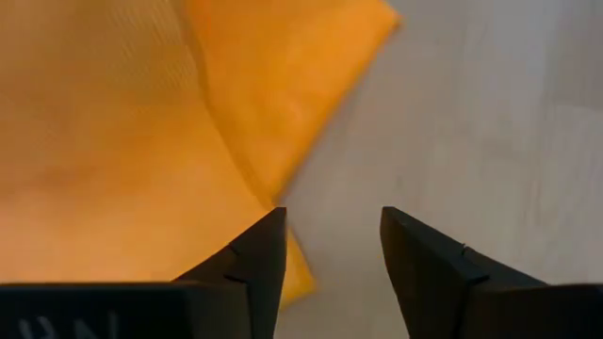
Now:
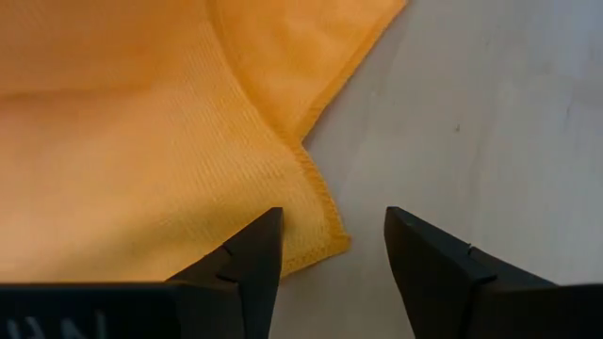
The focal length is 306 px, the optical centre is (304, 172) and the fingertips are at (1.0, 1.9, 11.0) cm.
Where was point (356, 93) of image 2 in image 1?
[322, 153]
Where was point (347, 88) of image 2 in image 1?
[314, 149]
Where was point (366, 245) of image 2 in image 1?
[330, 284]
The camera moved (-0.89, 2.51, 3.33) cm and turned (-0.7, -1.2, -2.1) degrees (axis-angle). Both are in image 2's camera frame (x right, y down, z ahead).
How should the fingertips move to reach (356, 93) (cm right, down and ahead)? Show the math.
Match in image 1: (322, 153)
Lens distortion: small
With the camera's turn undone = (322, 153) rotated by (0.7, 1.2, 2.1) degrees = (329, 150)
Parallax in y = 150 - 93 = 57 px
Pixels from centre = 150 - 172 = -22 px
Depth = (focal length × move down - pixels from centre × move ahead) / parallax = (306 × 2.51 - (-22) × 3.33) / 57 = (768.06 - (-73.26)) / 57 = 841.32 / 57 = 14.8 cm
Right of the camera = (x - centre x) × depth / focal length = (356 - 304) × 14.8 / 306 = 2.5 cm
Down from the camera = (y - centre y) × depth / focal length = (93 - 172) × 14.8 / 306 = -3.8 cm
Offset = (right, down, depth) - fingertips = (2.5, -3.8, 14.8) - (1.0, 1.9, 11.0) = (1.5, -5.7, 3.8) cm
Would closing now pinch that exact spot? no
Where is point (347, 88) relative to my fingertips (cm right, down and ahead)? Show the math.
Match in image 1: (314, 149)
Lens distortion: small
With the camera's turn undone = (314, 149) rotated by (0.7, 1.2, 2.1) degrees = (321, 146)
Parallax in y = 146 - 88 = 58 px
Pixels from centre = 146 - 172 = -26 px
Depth = (focal length × move down - pixels from centre × move ahead) / parallax = (306 × 2.51 - (-26) × 3.33) / 58 = (768.06 - (-86.58)) / 58 = 854.64 / 58 = 14.7 cm
Right of the camera = (x - centre x) × depth / focal length = (347 - 304) × 14.7 / 306 = 2.1 cm
Down from the camera = (y - centre y) × depth / focal length = (88 - 172) × 14.7 / 306 = -4.0 cm
Offset = (right, down, depth) - fingertips = (2.1, -4.0, 14.7) - (1.0, 1.9, 11.0) = (1.1, -5.9, 3.7) cm
Would closing now pinch that exact spot? no
